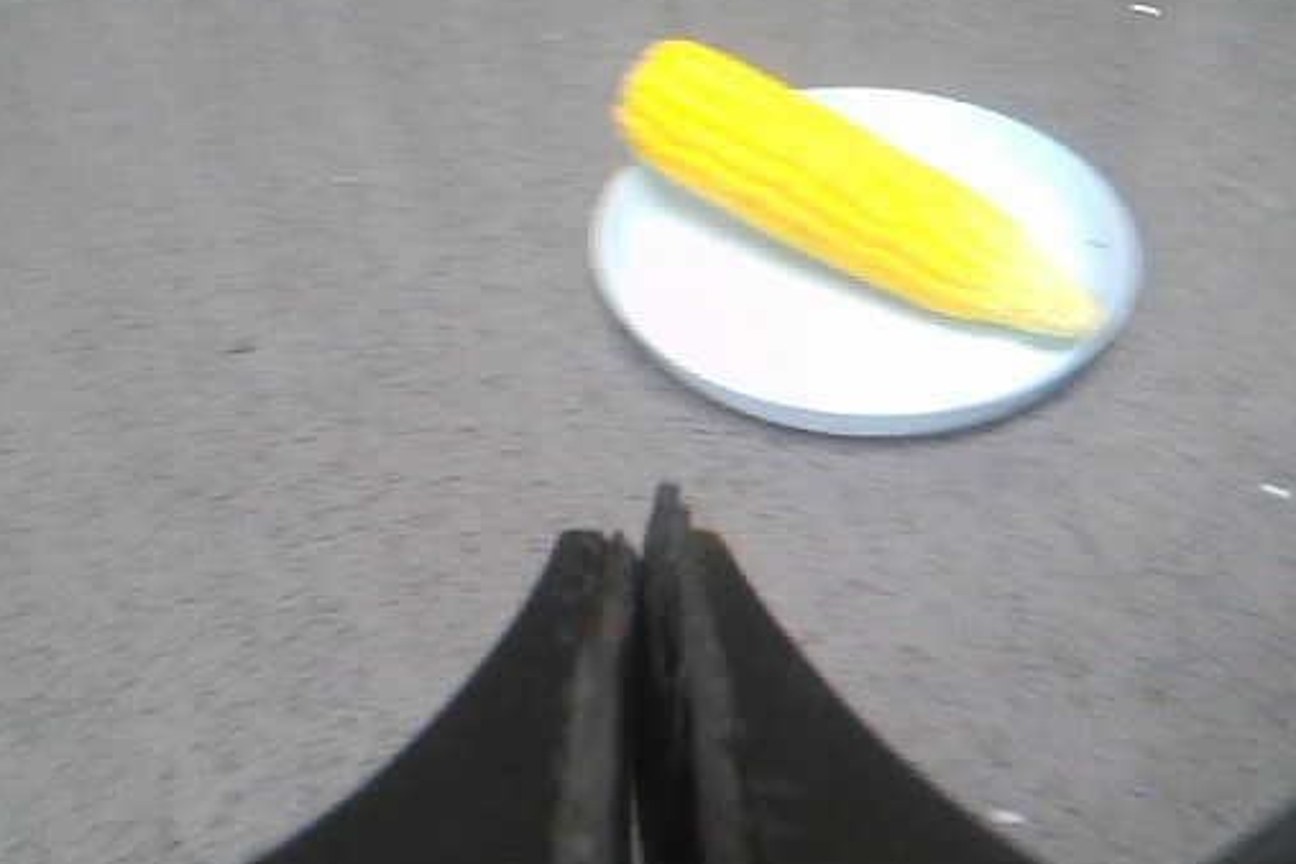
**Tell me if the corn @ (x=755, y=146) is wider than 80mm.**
No.

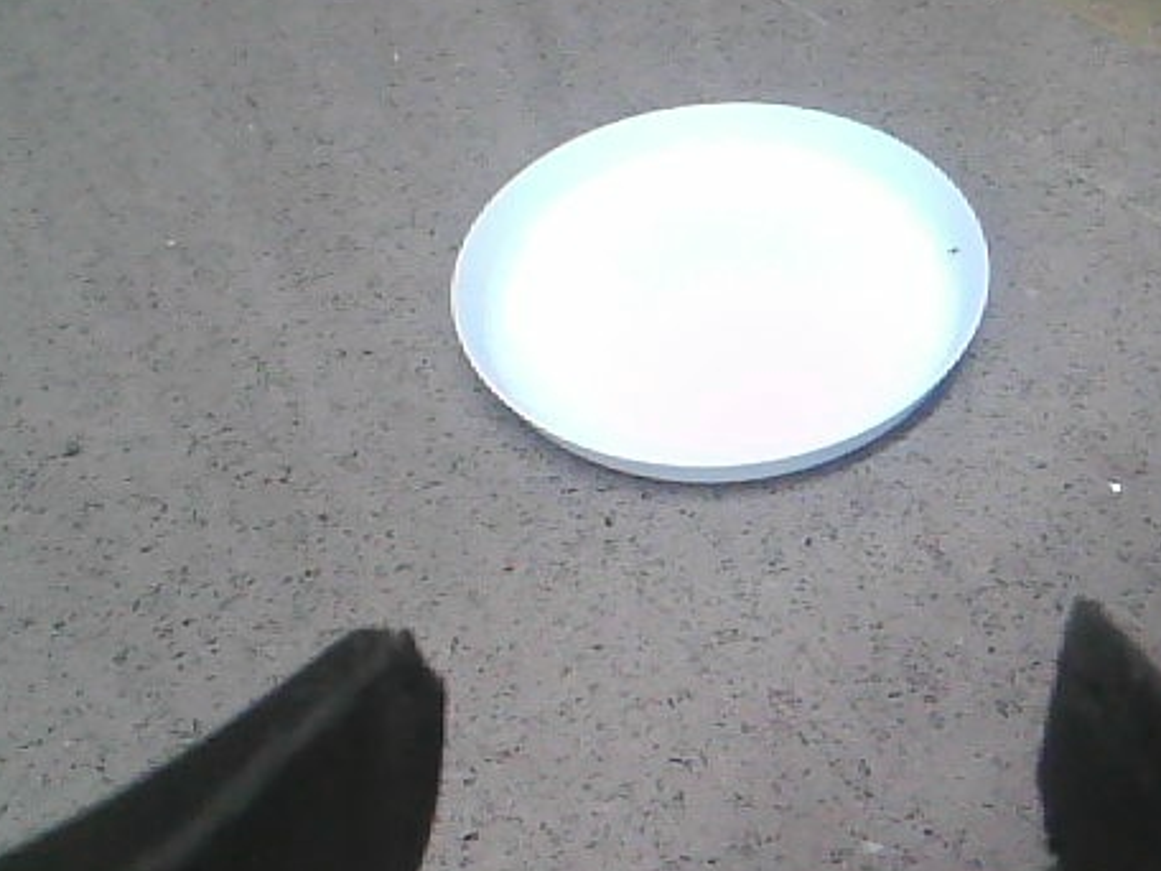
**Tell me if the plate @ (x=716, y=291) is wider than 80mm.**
Yes.

